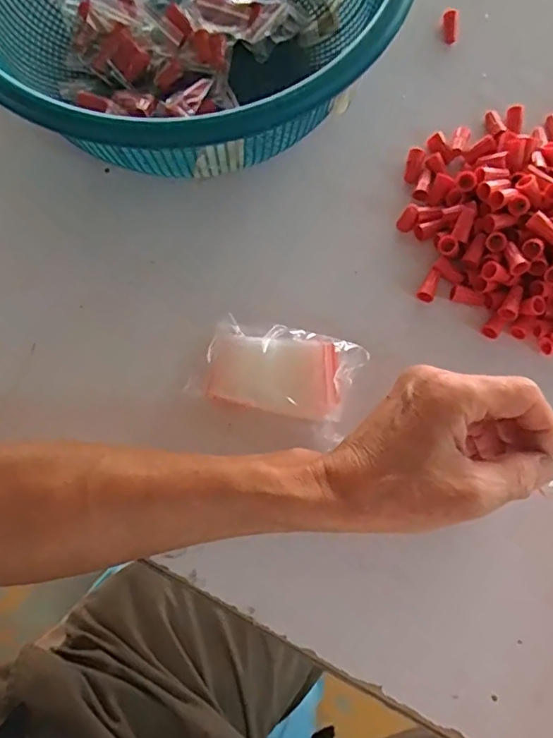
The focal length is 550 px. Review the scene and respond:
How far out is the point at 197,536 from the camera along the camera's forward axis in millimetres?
298

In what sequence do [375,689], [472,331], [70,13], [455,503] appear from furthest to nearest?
[70,13] → [472,331] → [375,689] → [455,503]

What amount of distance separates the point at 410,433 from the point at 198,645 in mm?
286

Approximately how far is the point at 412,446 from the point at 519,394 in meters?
0.062

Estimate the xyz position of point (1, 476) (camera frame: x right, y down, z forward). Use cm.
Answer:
(-13.9, 5.4, 27.7)

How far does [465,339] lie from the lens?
36.3cm

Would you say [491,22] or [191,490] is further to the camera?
[491,22]

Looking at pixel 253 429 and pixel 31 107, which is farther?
pixel 253 429

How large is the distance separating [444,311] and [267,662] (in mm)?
315

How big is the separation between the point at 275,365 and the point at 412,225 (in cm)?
13.9

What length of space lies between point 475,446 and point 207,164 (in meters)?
0.238

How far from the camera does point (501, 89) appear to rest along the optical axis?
423 millimetres

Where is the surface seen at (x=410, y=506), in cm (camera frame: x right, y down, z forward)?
(6.6, 6.8, 26.9)

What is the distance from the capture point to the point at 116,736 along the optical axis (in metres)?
0.385

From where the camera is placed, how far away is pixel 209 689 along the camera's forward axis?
435 millimetres

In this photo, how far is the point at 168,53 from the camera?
15.93 inches

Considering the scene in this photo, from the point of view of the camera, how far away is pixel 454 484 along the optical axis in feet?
0.878

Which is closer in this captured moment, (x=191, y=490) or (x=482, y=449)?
(x=191, y=490)

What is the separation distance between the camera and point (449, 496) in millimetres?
268

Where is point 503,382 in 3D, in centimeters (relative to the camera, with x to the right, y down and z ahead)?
(11.5, 0.7, 27.8)

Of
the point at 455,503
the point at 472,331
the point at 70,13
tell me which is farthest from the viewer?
the point at 70,13

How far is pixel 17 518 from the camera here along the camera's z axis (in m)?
0.272
